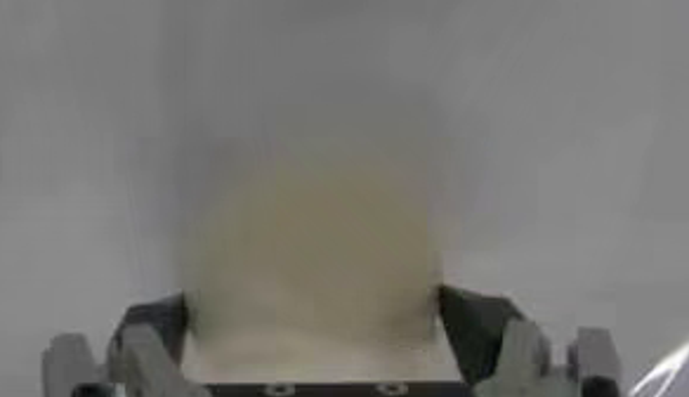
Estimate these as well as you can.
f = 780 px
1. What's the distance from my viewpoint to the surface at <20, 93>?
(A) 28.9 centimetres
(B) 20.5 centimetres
(B)
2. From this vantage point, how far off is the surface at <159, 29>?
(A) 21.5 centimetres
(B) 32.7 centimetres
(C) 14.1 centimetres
(A)
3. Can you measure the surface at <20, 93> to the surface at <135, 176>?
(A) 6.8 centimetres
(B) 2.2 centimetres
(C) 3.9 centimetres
(C)
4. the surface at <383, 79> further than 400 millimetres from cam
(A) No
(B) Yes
(A)
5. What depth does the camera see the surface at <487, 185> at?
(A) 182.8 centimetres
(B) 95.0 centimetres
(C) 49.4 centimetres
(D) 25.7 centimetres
(D)
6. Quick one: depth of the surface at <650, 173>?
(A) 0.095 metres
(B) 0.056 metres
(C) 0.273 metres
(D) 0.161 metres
(C)
